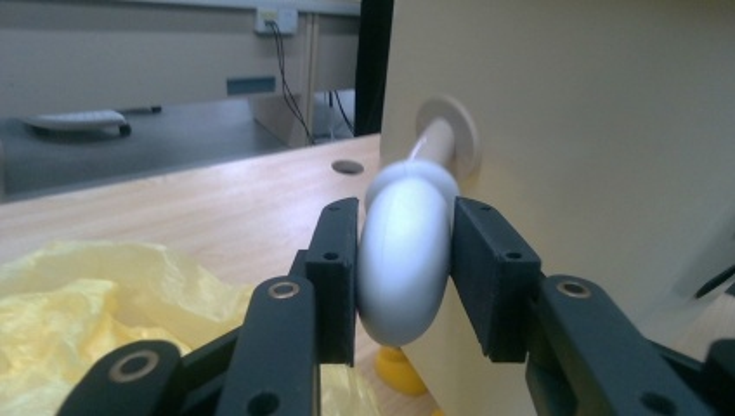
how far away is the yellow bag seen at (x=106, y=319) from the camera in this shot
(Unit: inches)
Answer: 8.5in
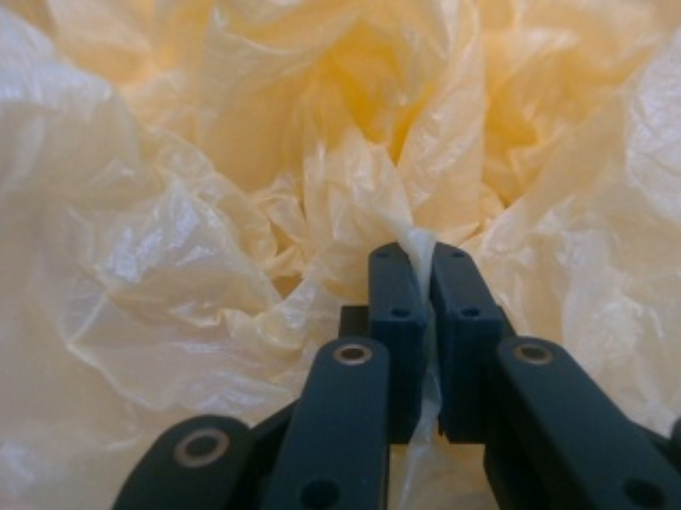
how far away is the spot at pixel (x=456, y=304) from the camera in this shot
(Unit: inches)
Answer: 3.2in
